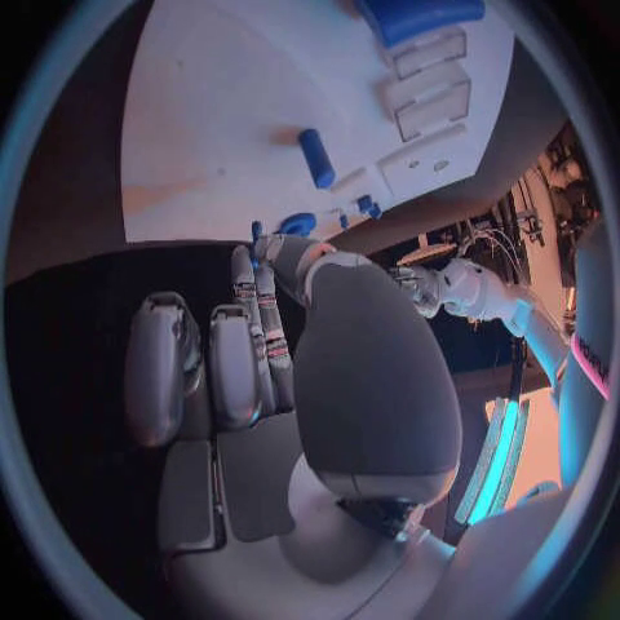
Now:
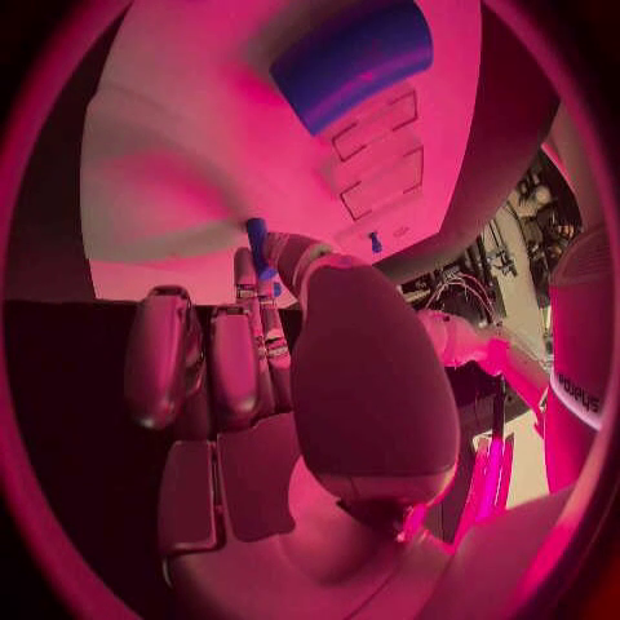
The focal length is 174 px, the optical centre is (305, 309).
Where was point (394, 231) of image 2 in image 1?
[435, 164]
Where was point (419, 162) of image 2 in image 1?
[465, 94]
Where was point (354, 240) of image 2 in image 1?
[397, 169]
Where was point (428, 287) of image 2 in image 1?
[454, 241]
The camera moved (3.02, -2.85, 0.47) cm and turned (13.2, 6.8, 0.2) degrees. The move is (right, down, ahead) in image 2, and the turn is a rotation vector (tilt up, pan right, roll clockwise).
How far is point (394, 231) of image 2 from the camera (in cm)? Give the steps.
Match in image 1: (435, 164)
Lens distortion: too large to triangulate
Depth by eye: about 21.4 cm
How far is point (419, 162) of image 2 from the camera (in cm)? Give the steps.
Match in image 1: (465, 94)
Lens distortion: too large to triangulate
Depth by eye: about 9.4 cm
